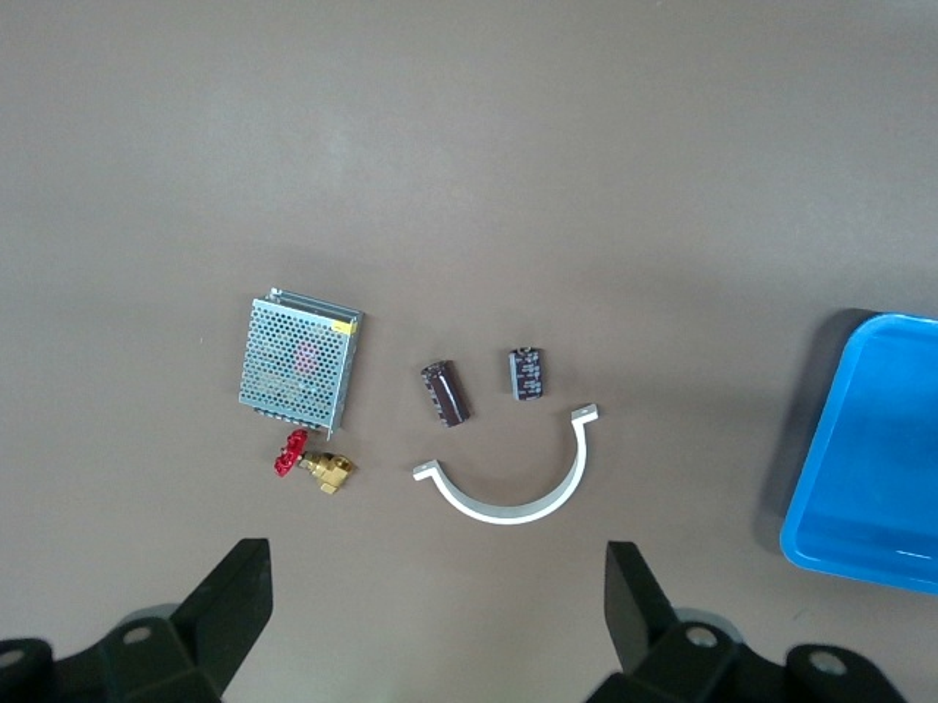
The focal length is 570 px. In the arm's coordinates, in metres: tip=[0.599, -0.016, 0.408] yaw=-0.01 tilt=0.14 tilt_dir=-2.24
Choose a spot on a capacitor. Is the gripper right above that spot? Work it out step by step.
Capacitor: at (447, 393)
Going straight down, the gripper lands at: (499, 337)
Error right in the picture ≈ -0.050 m
Error up in the picture ≈ -0.053 m
Picture right, in the arm's axes = (cos(yaw), sin(yaw)) = (cos(-0.01), sin(-0.01)) = (1.000, -0.010)
Picture up, in the arm's axes = (-sin(yaw), cos(yaw)) = (0.010, 1.000)
Move = error right * picture right + error up * picture up = -0.050 * (1.000, -0.010) + (-0.053) * (0.010, 1.000) = (-0.051, -0.052) m
New position = tip + move = (0.599, -0.016) + (-0.051, -0.052) = (0.548, -0.068) m
Distance to move = sqrt((-0.051)^2 + (-0.052)^2) = 0.073 m
Lined up (within 0.02 m)? 0.073 >= 0.02, so no
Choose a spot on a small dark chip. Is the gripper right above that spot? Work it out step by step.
Small dark chip: at (528, 372)
Going straight down, the gripper lands at: (499, 337)
Error right in the picture ≈ 0.029 m
Error up in the picture ≈ -0.031 m
Picture right, in the arm's axes = (cos(yaw), sin(yaw)) = (cos(-0.01), sin(-0.01)) = (1.000, -0.010)
Picture up, in the arm's axes = (-sin(yaw), cos(yaw)) = (0.010, 1.000)
Move = error right * picture right + error up * picture up = 0.029 * (1.000, -0.010) + (-0.031) * (0.010, 1.000) = (0.029, -0.031) m
New position = tip + move = (0.599, -0.016) + (0.029, -0.031) = (0.628, -0.047) m
Distance to move = sqrt(0.029^2 + (-0.031)^2) = 0.042 m
Lined up (within 0.02 m)? 0.042 >= 0.02, so no
